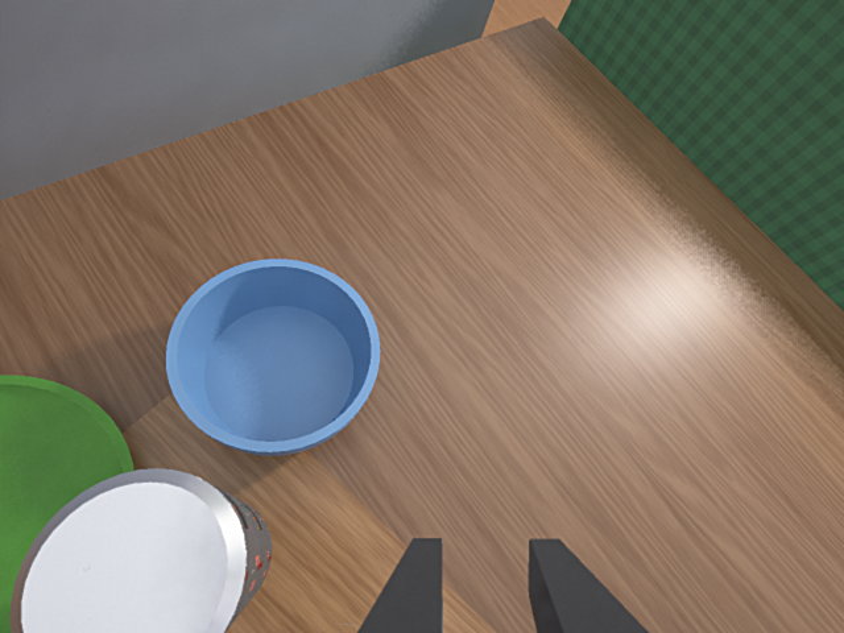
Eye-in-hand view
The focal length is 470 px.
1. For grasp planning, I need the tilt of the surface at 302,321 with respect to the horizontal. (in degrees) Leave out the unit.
0
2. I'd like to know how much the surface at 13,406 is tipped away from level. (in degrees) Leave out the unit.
20
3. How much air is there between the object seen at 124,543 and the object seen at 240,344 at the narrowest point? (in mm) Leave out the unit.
20
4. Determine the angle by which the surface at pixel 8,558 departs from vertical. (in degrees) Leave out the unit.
90
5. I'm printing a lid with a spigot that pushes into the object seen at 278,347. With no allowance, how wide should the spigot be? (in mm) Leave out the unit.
94
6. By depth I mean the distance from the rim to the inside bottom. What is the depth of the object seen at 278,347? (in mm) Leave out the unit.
39
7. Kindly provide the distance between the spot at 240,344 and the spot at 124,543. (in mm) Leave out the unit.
162
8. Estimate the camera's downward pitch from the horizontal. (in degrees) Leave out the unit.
62
